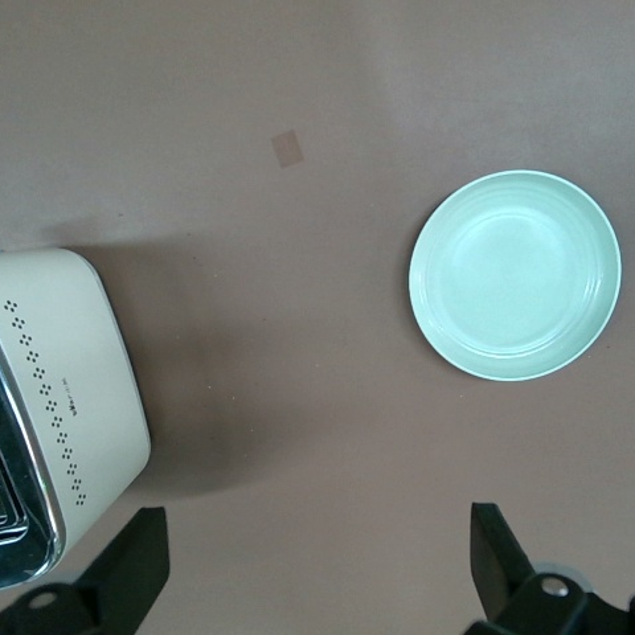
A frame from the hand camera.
1. If the photo were rotated a quarter turn counterclockwise, would the toaster end up nearer the bottom or top?
bottom
2. If this photo were flipped vertically, would the toaster appear on the left or right side of the gripper?
left
